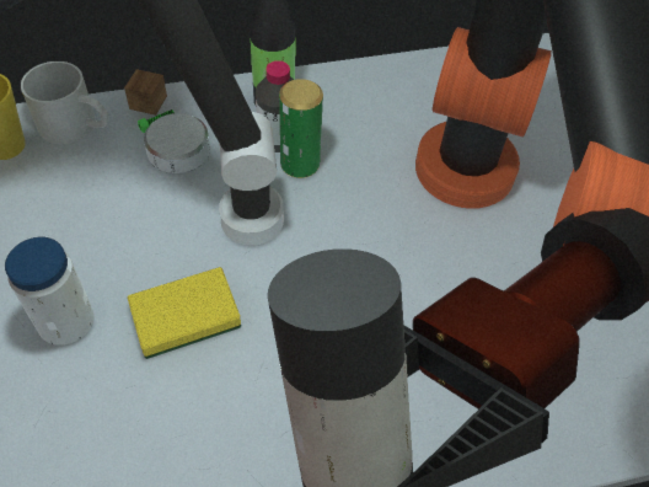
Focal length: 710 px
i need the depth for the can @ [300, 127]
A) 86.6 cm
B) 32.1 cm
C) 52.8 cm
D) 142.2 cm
A) 86.6 cm
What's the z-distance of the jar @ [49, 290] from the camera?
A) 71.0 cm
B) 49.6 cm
A) 71.0 cm
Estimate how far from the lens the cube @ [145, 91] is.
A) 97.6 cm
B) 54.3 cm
A) 97.6 cm
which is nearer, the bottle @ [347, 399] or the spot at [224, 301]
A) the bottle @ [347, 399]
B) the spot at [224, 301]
A) the bottle @ [347, 399]
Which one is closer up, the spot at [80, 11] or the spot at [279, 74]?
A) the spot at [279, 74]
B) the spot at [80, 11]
A) the spot at [279, 74]
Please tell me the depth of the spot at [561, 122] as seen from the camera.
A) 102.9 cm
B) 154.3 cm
A) 102.9 cm
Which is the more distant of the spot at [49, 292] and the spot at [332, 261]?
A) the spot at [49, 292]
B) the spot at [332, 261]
A) the spot at [49, 292]
